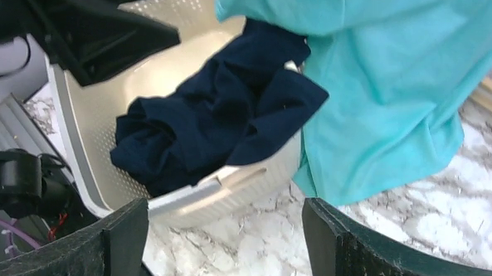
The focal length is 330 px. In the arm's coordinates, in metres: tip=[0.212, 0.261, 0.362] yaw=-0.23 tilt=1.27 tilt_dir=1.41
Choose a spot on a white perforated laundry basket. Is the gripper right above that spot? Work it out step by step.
White perforated laundry basket: pixel (88, 111)
Going straight down, the gripper lands at: (283, 265)
Error right in the picture ≈ -0.245 m
Error up in the picture ≈ 0.197 m
Picture right, in the arm's axes = (cos(yaw), sin(yaw)) = (cos(-0.23), sin(-0.23)) = (0.974, -0.228)
Picture up, in the arm's axes = (-sin(yaw), cos(yaw)) = (0.228, 0.974)
Move = error right * picture right + error up * picture up = -0.245 * (0.974, -0.228) + 0.197 * (0.228, 0.974) = (-0.194, 0.248) m
Goal = tip + move = (0.212, 0.261) + (-0.194, 0.248) = (0.018, 0.509) m
Length of the move = sqrt((-0.194)^2 + 0.248^2) = 0.315 m
Lined up (within 0.02 m)? 0.315 >= 0.02, so no
